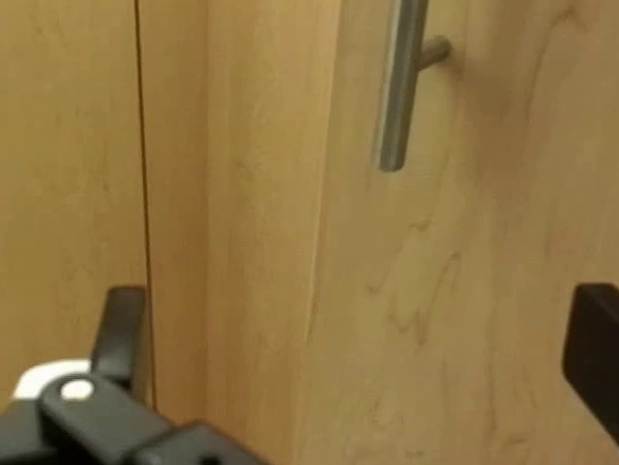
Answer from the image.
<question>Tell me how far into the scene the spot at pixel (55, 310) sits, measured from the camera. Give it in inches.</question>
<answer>~32.6 inches</answer>
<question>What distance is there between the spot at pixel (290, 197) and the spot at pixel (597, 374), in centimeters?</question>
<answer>~54.4 centimeters</answer>
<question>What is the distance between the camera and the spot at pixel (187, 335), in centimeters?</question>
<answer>~94.4 centimeters</answer>
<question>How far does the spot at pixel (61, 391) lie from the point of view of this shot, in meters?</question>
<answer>~0.109 meters</answer>
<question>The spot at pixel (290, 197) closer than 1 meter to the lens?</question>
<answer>Yes</answer>
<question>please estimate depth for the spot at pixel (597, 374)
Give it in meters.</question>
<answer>~0.158 meters</answer>
